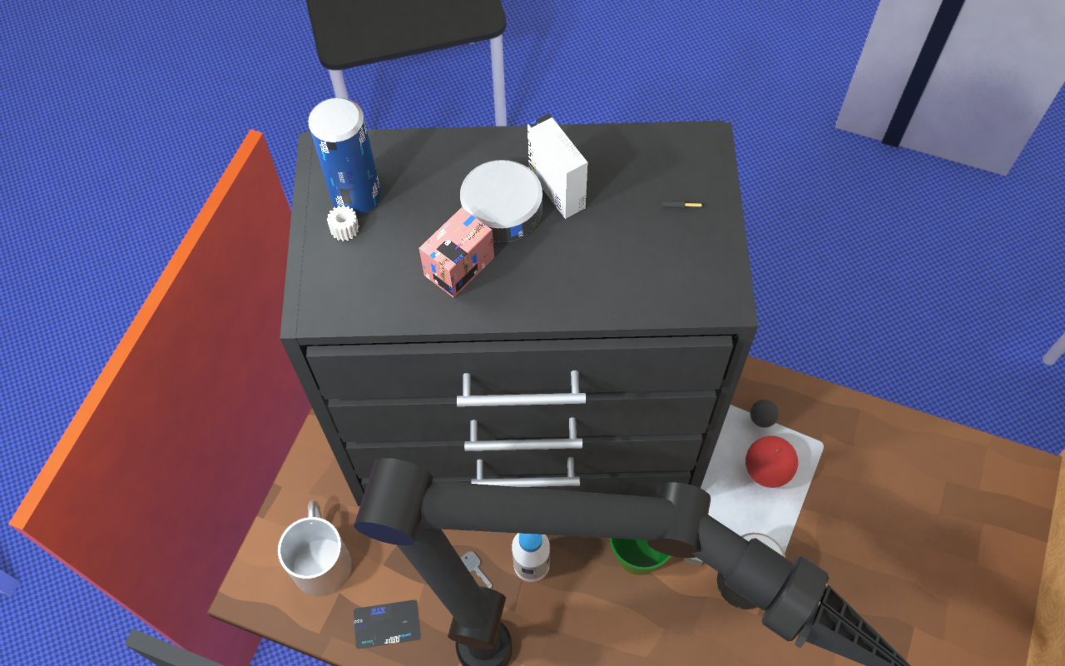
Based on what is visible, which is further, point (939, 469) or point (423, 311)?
point (939, 469)

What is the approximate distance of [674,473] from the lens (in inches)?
57.28

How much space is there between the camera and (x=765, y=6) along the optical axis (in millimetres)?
3191

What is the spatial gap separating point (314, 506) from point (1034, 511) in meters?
0.991

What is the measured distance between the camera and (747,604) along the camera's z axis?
57.79 inches

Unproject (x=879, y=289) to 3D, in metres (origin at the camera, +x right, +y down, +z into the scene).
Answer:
(0.857, -0.108, 2.759)

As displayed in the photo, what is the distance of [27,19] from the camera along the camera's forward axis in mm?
3203

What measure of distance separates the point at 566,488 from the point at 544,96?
1779 millimetres

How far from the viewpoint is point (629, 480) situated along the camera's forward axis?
4.811 feet

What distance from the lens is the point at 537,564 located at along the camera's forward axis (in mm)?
1444

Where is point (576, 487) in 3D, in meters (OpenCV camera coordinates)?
(0.058, 0.205, 1.485)

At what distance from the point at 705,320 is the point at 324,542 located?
0.696m

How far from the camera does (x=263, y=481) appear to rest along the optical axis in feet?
6.899

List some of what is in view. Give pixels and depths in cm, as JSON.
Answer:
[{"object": "can", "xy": [345, 154], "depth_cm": 108.2}, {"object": "box", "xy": [457, 252], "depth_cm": 109.2}]

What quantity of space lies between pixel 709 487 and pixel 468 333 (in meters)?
0.598

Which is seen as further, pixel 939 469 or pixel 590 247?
pixel 939 469

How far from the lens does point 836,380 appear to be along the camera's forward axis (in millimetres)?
2647

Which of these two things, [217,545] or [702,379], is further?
[217,545]
